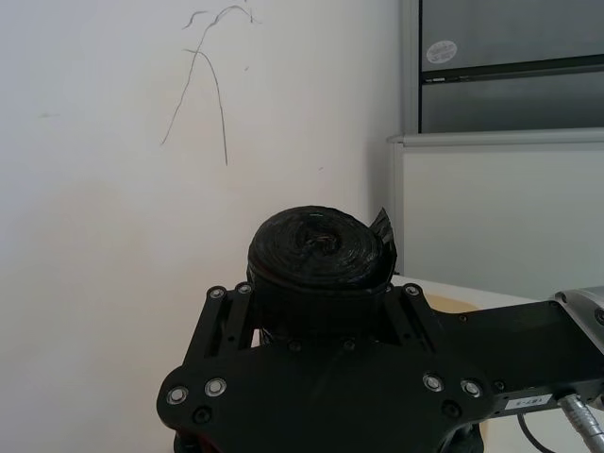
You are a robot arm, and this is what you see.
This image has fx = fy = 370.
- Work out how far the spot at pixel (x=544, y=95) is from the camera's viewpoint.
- 35.0 inches
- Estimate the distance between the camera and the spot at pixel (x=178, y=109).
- 12.2 inches
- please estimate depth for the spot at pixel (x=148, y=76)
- 11.0 inches
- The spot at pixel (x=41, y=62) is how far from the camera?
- 8.4 inches
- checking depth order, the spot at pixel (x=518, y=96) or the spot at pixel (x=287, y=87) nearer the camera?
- the spot at pixel (x=287, y=87)
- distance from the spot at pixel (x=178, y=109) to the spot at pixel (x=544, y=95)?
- 36.4 inches
